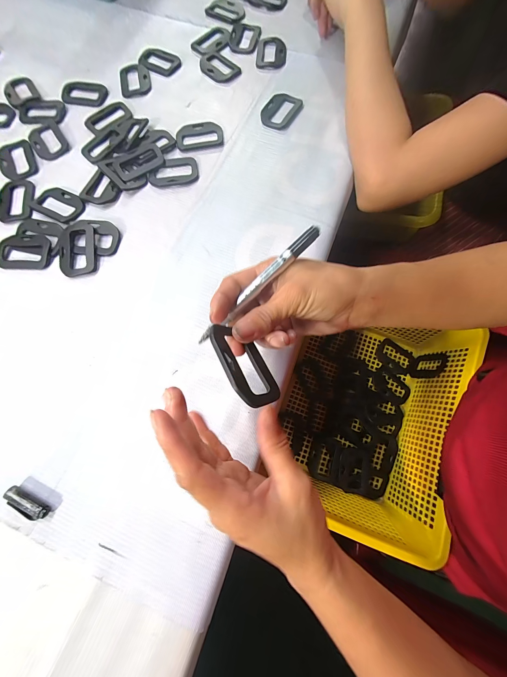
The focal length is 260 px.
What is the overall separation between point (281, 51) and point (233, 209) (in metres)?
0.28

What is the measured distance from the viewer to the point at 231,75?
37.8 centimetres

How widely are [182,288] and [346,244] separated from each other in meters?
0.42

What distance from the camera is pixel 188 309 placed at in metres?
0.28

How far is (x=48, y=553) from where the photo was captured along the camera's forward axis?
8.70 inches

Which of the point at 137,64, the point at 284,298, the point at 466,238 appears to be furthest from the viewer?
the point at 466,238

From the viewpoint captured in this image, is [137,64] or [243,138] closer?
[243,138]

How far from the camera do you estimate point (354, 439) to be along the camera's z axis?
40.5cm

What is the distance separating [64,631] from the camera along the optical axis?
0.21m

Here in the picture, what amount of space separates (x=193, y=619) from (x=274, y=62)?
2.121 ft

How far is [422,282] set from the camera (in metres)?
0.22

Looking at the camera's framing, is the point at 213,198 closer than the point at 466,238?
Yes

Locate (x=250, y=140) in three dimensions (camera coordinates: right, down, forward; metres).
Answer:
(-0.004, -0.259, 0.345)

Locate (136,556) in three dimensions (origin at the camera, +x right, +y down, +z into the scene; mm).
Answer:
(-97, 180, 219)

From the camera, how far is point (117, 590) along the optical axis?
212 millimetres

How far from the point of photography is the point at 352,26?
0.30 metres

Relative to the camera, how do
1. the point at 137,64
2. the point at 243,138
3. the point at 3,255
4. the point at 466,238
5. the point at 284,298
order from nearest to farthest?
the point at 284,298, the point at 3,255, the point at 243,138, the point at 137,64, the point at 466,238

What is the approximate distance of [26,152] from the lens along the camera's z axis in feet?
1.12

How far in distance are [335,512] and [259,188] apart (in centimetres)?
40.2

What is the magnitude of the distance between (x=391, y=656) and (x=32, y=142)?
621 mm

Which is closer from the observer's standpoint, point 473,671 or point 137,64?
point 473,671

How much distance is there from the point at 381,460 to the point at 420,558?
12.7 cm

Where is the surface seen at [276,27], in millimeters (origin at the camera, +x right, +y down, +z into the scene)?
(34, -472, 401)
